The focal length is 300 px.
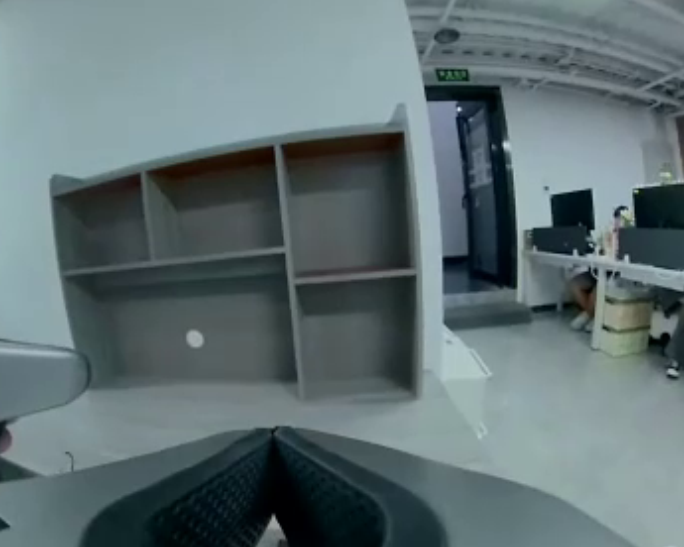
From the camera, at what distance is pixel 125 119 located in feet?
2.006

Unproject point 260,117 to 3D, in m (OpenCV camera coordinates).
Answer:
(-0.179, -0.365, 0.631)

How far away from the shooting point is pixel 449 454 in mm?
426

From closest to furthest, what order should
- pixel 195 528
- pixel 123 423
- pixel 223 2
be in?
pixel 195 528, pixel 123 423, pixel 223 2

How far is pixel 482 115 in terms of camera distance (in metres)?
2.827

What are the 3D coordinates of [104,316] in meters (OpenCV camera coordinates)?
(-0.661, 0.121, 0.670)

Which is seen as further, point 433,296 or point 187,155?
point 433,296

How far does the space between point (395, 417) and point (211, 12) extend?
1.048 meters

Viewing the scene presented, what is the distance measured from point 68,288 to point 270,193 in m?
0.586

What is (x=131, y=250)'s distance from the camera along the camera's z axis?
25.35 inches

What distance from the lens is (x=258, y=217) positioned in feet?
2.136

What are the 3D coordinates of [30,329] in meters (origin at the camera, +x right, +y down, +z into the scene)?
(-1.050, 0.197, 0.677)

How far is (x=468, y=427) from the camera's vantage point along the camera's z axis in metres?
0.491

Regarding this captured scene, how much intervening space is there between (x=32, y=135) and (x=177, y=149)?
596 mm

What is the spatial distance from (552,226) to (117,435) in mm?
3243

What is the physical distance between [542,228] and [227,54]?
2.924 m

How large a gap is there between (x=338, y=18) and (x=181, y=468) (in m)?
0.865

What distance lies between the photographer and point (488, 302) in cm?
293.0

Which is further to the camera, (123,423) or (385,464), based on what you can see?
(123,423)

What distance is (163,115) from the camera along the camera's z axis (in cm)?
61.7

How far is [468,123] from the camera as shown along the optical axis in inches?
120.07

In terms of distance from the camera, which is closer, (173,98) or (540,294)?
(173,98)

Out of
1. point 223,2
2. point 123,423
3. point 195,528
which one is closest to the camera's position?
point 195,528
